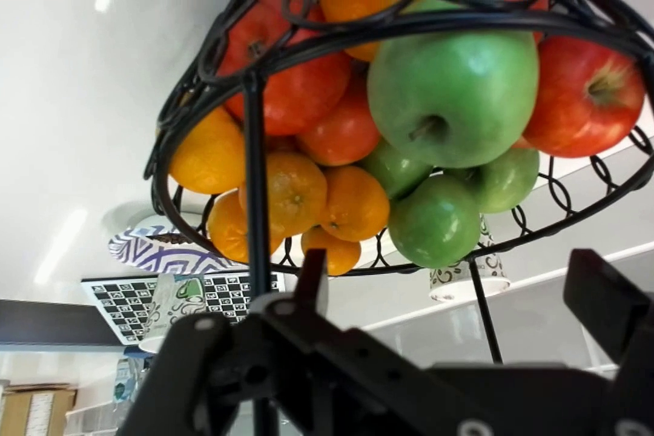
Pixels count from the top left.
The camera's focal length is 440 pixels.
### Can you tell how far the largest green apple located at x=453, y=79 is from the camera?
Somewhere near 163 millimetres.

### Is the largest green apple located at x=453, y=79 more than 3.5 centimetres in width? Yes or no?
yes

